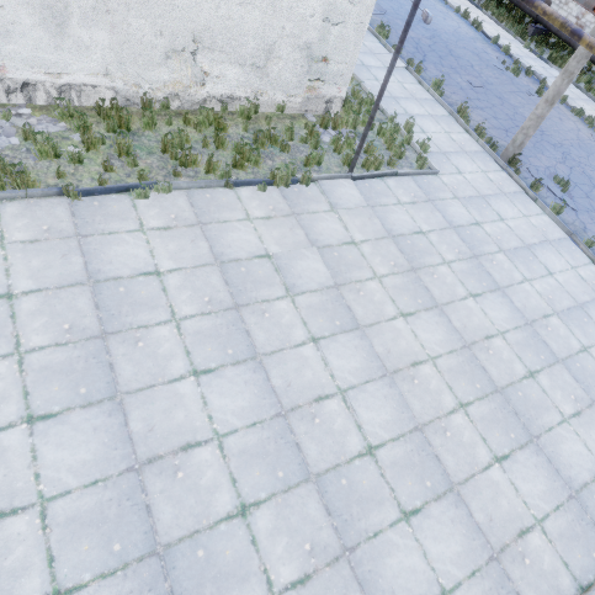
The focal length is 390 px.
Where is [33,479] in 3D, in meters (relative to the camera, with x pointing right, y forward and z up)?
(-2.99, 4.61, -2.10)

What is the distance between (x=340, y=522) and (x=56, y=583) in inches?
125

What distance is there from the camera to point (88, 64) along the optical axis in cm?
855

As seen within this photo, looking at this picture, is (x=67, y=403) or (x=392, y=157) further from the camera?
(x=392, y=157)

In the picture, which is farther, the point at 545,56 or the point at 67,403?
the point at 545,56

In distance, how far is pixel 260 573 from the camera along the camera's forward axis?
445 cm

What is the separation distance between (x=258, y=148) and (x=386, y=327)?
487 centimetres

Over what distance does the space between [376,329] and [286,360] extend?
188cm

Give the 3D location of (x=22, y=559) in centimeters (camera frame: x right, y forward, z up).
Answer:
(-283, 414, -273)

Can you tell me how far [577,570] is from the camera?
5.21 metres

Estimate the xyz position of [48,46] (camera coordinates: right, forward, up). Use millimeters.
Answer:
(-4574, 8088, 4626)

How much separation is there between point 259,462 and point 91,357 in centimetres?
273

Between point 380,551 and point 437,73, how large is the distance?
17.3 metres

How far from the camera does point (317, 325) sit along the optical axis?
6895mm

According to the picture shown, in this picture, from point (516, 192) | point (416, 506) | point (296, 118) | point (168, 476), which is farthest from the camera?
point (516, 192)

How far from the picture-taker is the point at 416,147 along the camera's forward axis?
11.6 meters

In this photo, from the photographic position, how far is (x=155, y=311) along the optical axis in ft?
20.8

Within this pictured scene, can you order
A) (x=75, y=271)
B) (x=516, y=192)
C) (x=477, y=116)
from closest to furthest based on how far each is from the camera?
(x=75, y=271) → (x=516, y=192) → (x=477, y=116)

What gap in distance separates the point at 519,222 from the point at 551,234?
1.06m

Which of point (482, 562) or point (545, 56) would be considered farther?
point (545, 56)

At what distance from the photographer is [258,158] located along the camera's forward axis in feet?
29.8

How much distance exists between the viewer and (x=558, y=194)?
1239 centimetres

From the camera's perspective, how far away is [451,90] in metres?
15.4
